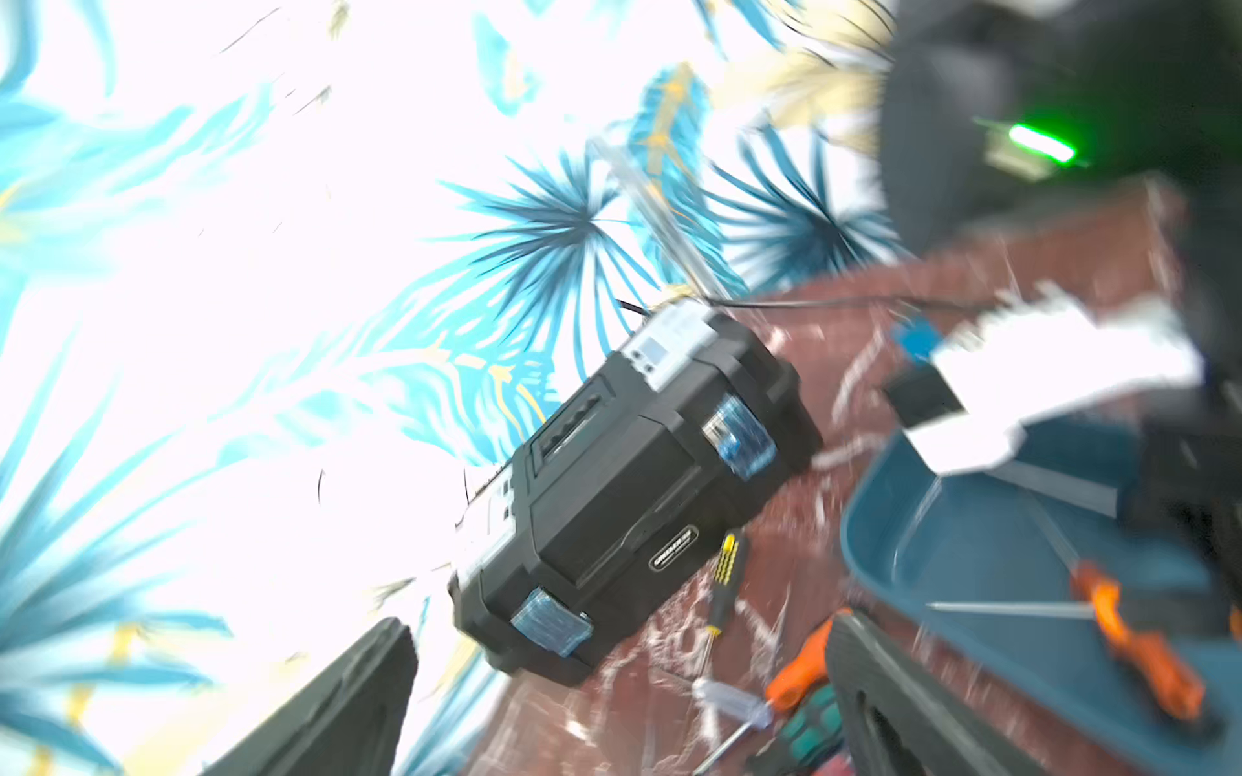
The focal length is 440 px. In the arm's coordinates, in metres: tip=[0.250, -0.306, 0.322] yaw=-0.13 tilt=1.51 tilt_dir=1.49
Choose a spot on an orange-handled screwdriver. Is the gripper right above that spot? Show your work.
Orange-handled screwdriver: at (804, 672)
Going straight down, the gripper lands: below the picture
Offset right in the picture ≈ -0.043 m
Offset up in the picture ≈ 0.122 m
Picture right, in the arm's axes = (cos(yaw), sin(yaw)) = (cos(-0.13), sin(-0.13)) = (0.992, -0.130)
Picture up, in the arm's axes = (-sin(yaw), cos(yaw)) = (0.130, 0.992)
Move = offset right · picture right + offset up · picture up = -0.043 · (0.992, -0.130) + 0.122 · (0.130, 0.992) = (-0.027, 0.127) m
Goal = tip + move = (0.250, -0.306) + (-0.027, 0.127) = (0.223, -0.179) m
Length of the move = √((-0.027)² + 0.127²) = 0.130 m
Lined up (within 0.02 m)? 0.130 ≥ 0.02, so no
